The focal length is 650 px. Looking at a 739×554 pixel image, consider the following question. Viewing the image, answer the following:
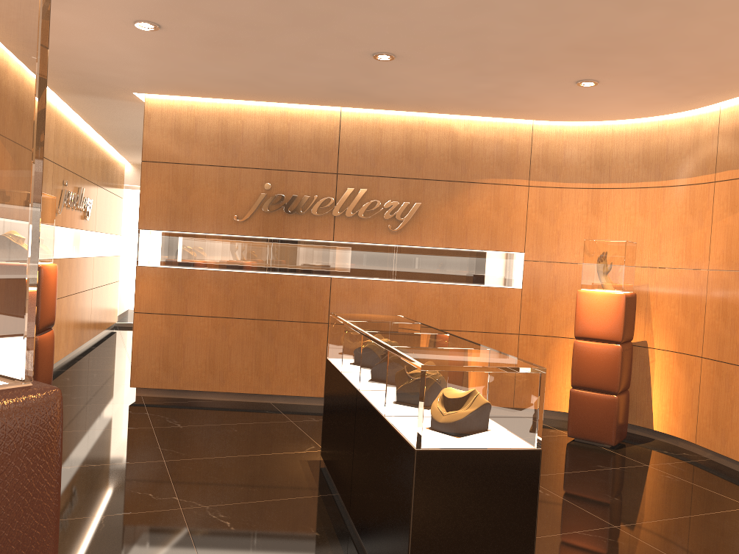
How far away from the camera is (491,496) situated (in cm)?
295

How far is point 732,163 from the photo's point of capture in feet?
19.5

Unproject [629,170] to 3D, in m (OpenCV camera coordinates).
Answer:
(2.77, -1.14, 6.96)

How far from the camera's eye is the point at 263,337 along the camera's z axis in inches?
285

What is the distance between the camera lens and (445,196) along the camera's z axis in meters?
7.26

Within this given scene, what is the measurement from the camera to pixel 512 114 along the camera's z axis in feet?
22.9

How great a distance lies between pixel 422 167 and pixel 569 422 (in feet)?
10.2

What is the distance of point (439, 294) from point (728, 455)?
10.3ft

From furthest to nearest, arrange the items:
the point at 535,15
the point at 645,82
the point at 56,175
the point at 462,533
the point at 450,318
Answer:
the point at 56,175 → the point at 450,318 → the point at 645,82 → the point at 535,15 → the point at 462,533

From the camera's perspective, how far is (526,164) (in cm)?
728

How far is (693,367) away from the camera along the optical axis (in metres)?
6.30

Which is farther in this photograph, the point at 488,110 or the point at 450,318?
the point at 450,318

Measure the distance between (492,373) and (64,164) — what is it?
7.15 metres

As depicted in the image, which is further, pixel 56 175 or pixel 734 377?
pixel 56 175

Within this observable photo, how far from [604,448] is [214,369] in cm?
413

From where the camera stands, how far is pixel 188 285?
7.19 m

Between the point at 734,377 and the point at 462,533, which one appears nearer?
the point at 462,533

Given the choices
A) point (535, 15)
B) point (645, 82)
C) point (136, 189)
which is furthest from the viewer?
point (136, 189)

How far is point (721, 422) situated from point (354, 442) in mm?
3776

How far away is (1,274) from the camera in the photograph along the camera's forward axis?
0.73 m

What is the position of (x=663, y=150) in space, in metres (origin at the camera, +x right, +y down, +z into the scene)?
(3.02, -1.29, 6.70)

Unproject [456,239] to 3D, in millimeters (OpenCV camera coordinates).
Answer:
(968, -414, 7279)

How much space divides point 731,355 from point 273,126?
16.7ft
